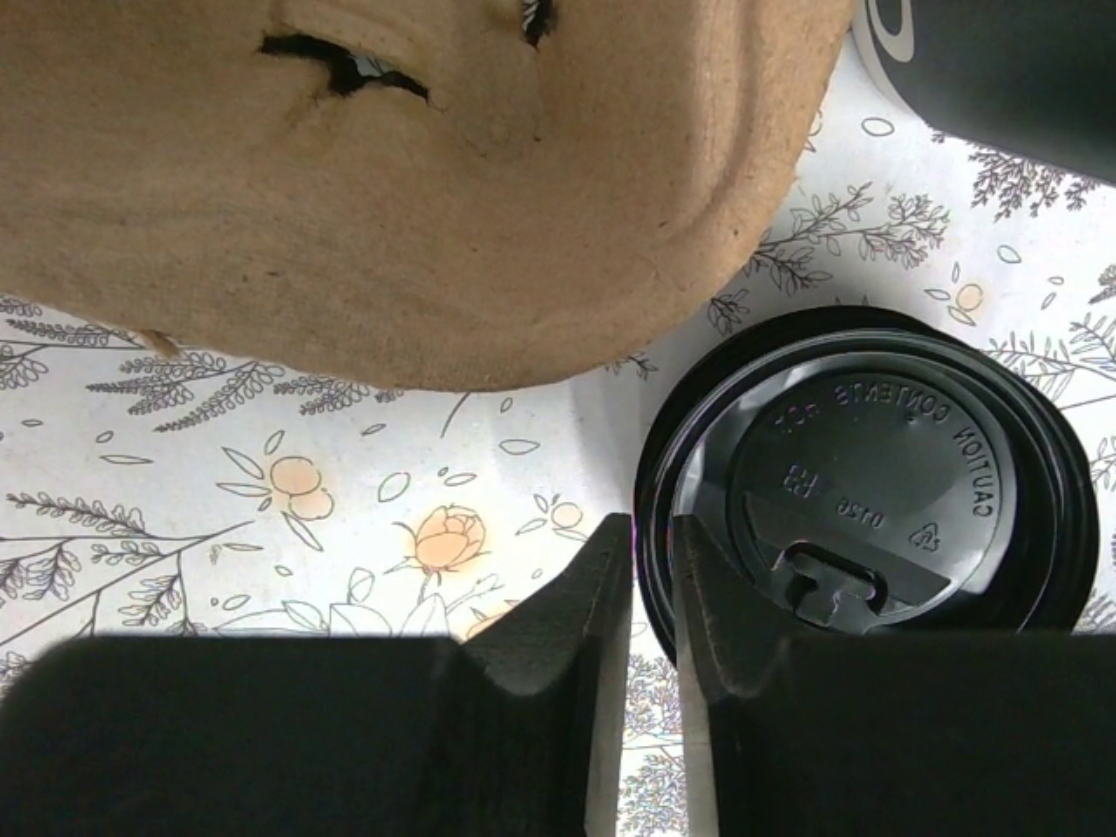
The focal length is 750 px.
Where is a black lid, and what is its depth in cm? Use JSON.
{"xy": [871, 462], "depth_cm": 15.4}
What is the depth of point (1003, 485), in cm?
15.6
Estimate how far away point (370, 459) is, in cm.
17.3
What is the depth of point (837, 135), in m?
0.17
